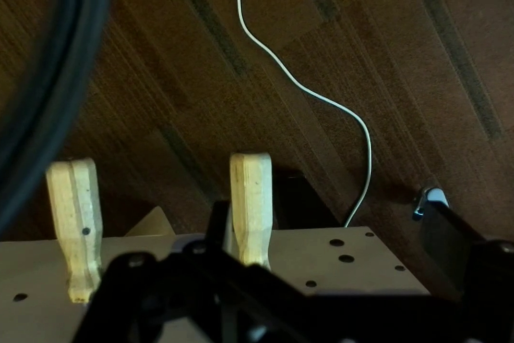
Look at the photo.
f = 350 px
the wooden handle at pixel x=71, y=176 longest visible dimension	0.12 m
the wooden handle at pixel x=71, y=176 range from camera	0.28 m
